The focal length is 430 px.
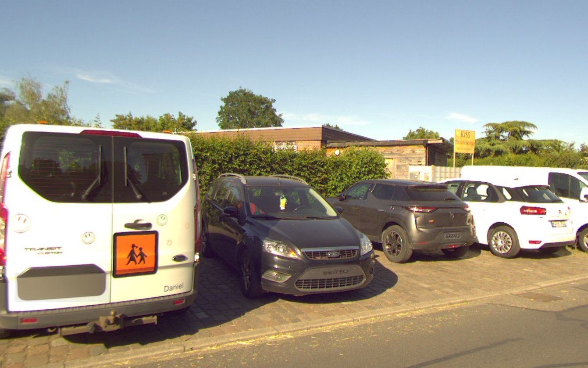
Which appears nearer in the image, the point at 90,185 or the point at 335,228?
the point at 90,185

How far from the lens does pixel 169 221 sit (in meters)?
4.04

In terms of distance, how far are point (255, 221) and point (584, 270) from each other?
6.46 metres

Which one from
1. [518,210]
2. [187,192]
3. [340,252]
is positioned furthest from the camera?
[518,210]

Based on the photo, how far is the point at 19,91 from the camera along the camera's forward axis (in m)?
54.5

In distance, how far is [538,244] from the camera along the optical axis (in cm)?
885

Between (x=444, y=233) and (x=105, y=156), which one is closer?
(x=105, y=156)

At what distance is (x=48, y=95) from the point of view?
5842 centimetres

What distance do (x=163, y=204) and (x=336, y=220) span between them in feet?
9.72

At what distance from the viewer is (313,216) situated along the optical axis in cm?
647

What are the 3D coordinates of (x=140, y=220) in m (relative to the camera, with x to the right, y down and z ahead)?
(-1.40, 0.32, 3.92)

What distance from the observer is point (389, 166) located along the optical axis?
1813cm

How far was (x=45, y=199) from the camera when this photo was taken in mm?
3542

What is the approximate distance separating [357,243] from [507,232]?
192 inches

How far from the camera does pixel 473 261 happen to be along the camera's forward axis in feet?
28.2

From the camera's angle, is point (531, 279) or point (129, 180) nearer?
point (129, 180)

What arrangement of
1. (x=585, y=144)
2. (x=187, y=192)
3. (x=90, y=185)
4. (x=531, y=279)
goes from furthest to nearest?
(x=585, y=144) → (x=531, y=279) → (x=187, y=192) → (x=90, y=185)

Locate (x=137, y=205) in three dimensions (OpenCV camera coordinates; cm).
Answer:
(-141, 18, 389)

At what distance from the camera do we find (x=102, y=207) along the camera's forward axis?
3722 millimetres

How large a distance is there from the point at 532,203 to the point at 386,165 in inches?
372

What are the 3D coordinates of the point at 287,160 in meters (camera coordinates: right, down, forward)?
(-0.19, -0.70, 13.40)

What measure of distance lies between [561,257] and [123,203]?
9.23m

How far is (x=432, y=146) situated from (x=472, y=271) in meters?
12.7
